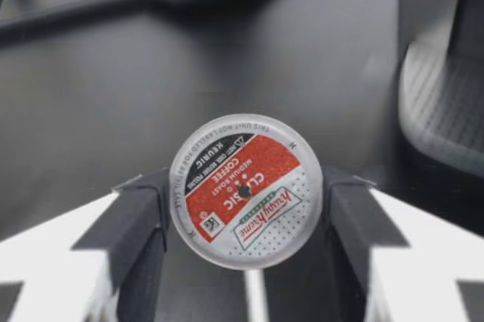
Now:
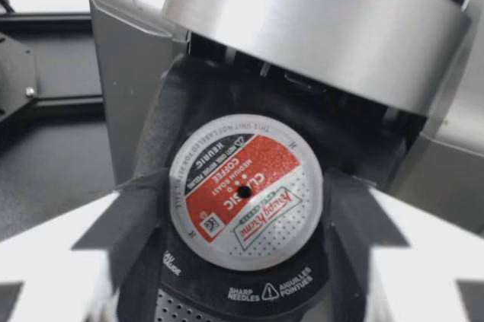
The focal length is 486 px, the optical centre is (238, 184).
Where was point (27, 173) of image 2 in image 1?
[289, 18]
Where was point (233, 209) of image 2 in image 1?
moved
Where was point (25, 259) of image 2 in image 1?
on the gripper
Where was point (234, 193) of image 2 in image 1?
moved
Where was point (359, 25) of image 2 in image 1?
out of view
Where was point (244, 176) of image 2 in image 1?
moved
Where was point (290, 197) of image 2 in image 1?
moved
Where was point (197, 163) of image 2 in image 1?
moved
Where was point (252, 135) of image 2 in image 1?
moved
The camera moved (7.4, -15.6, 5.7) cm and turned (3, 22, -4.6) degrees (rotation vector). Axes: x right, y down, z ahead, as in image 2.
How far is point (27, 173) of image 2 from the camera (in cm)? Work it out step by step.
Match in image 1: (289, 18)
Lens distortion: small
Corrected for the turn = (289, 18) rotated by (-3, -22, 4.6) degrees = (112, 39)
Parallax in y = 39 - 173 = -134 px
Pixels from centre = 39 - 184 = -145 px
Depth = (focal length * move down - pixels from centre * move ahead) / parallax = (486 * (-15.6) - (-145) * 5.7) / (-134) = (-7581.6 - (-826.5)) / (-134) = -6755.1 / (-134) = 50.4 cm
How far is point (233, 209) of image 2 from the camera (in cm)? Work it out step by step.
Match in image 1: it moved, so can't triangulate
Depth by eye: about 12.5 cm
